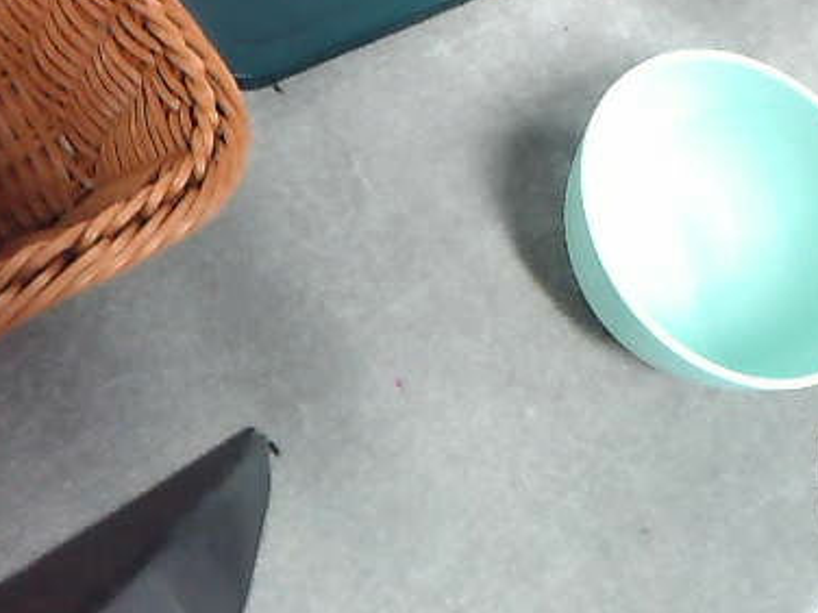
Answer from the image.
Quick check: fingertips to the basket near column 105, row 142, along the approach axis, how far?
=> Estimated 17.0 centimeters.
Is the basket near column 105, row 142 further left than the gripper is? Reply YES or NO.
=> YES.
